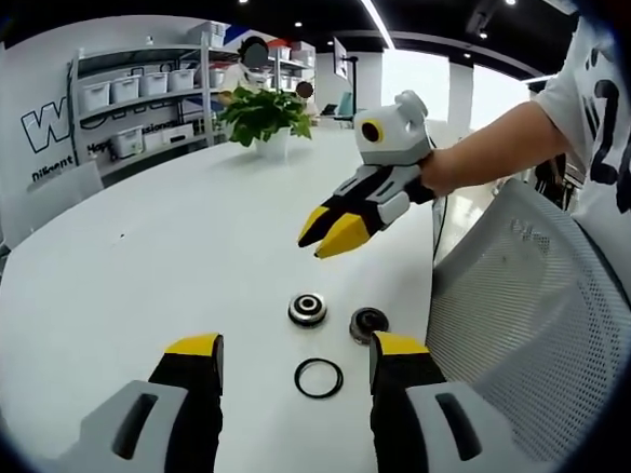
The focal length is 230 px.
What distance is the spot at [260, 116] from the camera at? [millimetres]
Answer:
~733 mm
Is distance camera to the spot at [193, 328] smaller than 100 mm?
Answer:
No
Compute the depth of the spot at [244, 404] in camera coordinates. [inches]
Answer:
~6.4 in
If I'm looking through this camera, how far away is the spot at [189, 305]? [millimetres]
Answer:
~259 mm
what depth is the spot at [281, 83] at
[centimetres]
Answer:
~307.1 cm
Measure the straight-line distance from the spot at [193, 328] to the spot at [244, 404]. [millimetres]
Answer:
~113 mm
